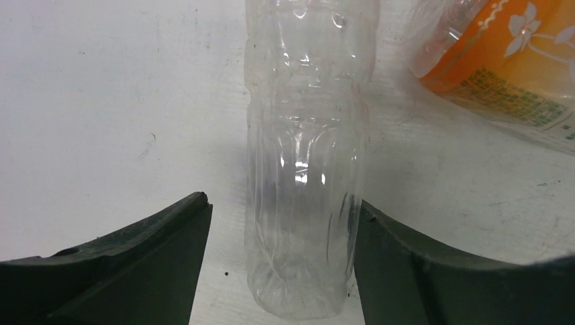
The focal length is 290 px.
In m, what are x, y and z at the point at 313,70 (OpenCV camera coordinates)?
(0.011, -0.039, 0.120)

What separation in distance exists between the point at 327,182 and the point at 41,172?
0.23 meters

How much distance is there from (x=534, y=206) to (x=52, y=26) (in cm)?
31.4

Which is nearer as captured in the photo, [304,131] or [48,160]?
[304,131]

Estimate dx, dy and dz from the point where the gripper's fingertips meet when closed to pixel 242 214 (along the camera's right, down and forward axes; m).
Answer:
(-0.023, 0.015, 0.041)

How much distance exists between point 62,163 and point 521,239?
301 millimetres

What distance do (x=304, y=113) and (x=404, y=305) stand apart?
0.08 meters

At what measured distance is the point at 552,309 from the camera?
0.04 m

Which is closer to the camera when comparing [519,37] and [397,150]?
[519,37]

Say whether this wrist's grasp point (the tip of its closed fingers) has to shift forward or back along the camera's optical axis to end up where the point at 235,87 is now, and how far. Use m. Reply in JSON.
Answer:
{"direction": "forward", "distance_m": 0.027}

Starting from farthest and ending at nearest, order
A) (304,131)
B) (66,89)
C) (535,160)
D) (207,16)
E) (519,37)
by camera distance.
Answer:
(66,89) > (207,16) > (535,160) > (304,131) > (519,37)

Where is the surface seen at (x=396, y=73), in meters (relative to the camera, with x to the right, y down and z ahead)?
(0.059, -0.050, 0.156)

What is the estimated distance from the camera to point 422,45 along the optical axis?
0.388 feet

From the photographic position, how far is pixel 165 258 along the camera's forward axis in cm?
9.9

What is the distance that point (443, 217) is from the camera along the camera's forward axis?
164mm

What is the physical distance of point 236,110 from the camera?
0.18 meters

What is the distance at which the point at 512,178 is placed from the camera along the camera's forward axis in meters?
0.15

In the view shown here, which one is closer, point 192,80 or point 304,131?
point 304,131

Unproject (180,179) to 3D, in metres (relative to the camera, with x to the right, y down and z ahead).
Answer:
(-0.070, 0.009, 0.196)

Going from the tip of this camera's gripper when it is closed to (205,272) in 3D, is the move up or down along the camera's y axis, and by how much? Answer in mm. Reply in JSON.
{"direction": "down", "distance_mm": 58}

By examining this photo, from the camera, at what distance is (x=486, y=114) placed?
0.12m

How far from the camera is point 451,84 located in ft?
0.35

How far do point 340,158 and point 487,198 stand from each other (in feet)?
0.32

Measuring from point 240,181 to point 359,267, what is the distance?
0.09m

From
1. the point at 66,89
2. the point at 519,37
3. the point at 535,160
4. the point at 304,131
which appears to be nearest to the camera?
the point at 519,37

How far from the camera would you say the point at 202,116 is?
0.604 ft

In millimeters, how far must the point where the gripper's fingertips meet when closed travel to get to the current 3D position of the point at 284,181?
32
